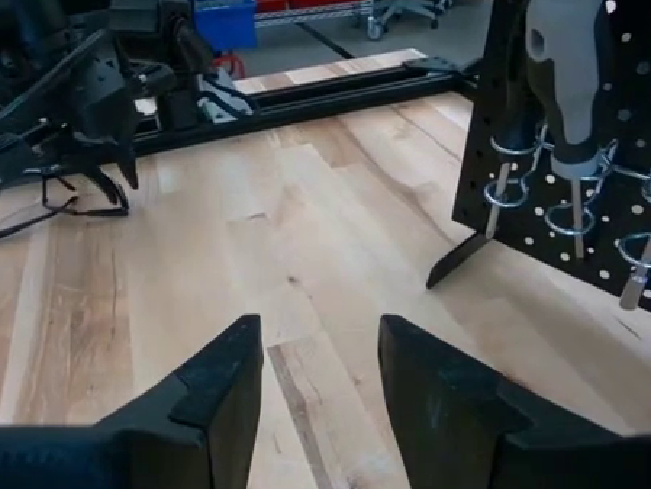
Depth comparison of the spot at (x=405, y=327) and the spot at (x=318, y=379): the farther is the spot at (x=318, y=379).
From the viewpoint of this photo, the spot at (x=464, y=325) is 333 millimeters away.
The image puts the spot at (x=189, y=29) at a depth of 478 millimeters.
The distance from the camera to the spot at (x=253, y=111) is 567 millimeters.
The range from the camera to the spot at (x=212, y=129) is 551 millimeters.
